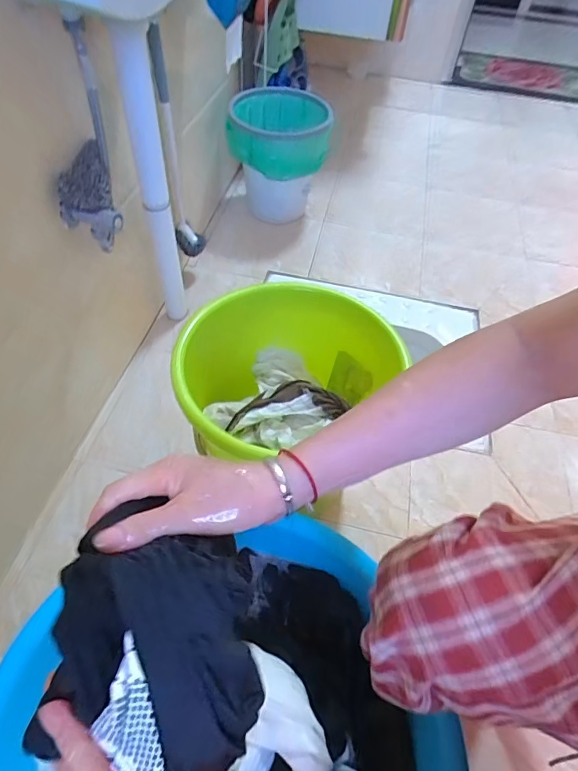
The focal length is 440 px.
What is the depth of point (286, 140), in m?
1.07
